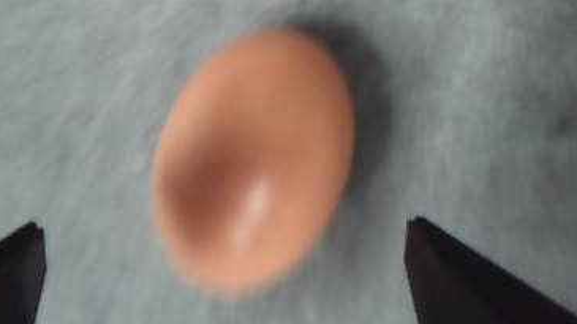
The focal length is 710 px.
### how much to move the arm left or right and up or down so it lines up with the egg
5 millimetres to the right; 1 millimetre up

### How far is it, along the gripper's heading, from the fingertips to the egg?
27 millimetres

